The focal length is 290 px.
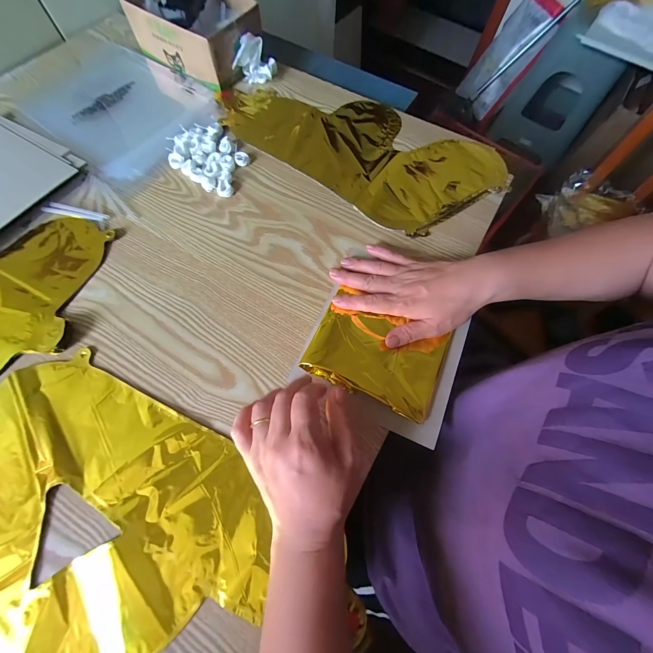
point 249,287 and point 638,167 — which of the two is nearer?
point 249,287

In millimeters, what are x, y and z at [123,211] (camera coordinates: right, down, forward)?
(-274, -155, 390)

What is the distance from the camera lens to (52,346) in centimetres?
31.1

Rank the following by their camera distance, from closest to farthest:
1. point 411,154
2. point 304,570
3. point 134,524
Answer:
1. point 304,570
2. point 134,524
3. point 411,154

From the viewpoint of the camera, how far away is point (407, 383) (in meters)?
0.301

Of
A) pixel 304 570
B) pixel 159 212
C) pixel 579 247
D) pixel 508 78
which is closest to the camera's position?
pixel 304 570

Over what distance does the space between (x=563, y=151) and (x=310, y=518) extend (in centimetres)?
207.6

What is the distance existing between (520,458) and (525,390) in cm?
6.2

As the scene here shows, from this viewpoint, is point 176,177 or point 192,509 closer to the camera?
point 192,509

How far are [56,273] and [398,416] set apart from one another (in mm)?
436

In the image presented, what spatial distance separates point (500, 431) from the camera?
240 mm

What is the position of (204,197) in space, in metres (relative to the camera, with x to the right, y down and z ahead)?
(-0.171, -0.180, 0.404)

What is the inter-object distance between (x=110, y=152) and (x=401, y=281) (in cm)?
46.9

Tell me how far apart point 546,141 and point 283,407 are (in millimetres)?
2021

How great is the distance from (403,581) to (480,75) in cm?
227.9

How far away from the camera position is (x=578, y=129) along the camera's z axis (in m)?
1.433

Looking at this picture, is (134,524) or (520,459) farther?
(134,524)

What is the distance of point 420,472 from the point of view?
1.062 ft

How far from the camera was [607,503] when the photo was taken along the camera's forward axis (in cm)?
15.3

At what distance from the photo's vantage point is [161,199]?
40.2cm

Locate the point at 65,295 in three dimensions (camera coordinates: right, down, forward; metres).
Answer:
(-0.309, -0.036, 0.341)

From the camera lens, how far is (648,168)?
54.54 inches

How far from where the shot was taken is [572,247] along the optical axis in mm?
292
